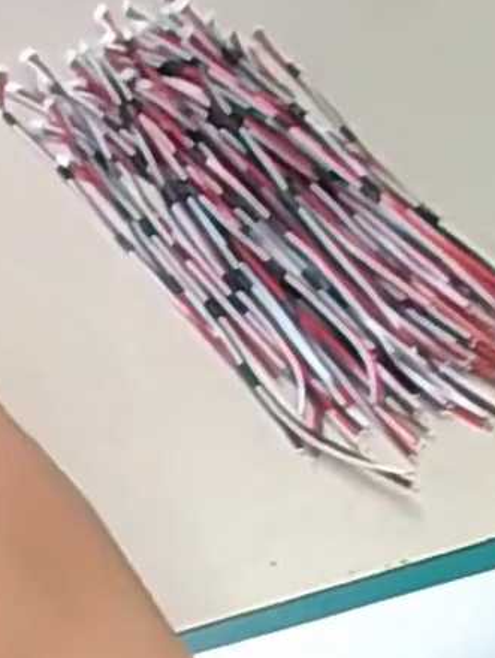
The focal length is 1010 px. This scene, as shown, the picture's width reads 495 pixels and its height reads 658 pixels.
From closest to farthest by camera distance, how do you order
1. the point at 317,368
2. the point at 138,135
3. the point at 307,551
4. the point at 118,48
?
the point at 307,551 < the point at 317,368 < the point at 138,135 < the point at 118,48

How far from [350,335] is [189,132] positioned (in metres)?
0.118

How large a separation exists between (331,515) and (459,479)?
0.037m

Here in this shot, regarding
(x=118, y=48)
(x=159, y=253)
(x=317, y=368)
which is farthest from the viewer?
(x=118, y=48)

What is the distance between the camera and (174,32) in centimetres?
42.7

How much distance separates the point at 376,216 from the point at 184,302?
0.071 meters

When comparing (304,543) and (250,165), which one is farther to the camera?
(250,165)

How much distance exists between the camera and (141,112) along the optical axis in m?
0.394

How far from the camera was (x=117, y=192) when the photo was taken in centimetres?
37.5

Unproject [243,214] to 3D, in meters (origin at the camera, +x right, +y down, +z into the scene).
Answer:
(-0.002, -0.040, 0.354)

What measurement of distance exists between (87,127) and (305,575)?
0.216m

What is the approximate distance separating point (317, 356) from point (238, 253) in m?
0.054

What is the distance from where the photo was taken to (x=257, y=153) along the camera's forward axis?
37.2 centimetres

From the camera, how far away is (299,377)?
307 mm

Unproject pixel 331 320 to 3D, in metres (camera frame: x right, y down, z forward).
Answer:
(0.026, -0.002, 0.320)

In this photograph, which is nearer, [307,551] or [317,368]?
[307,551]

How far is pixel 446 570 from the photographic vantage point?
0.259m

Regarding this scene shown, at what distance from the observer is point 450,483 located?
27.5 cm

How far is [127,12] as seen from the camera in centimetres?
43.8

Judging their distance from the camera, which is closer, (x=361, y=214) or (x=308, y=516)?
(x=308, y=516)

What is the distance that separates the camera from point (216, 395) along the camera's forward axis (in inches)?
12.01

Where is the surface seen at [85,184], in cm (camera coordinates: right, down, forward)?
(-6.2, -5.5, 38.5)

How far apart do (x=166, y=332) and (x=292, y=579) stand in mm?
101
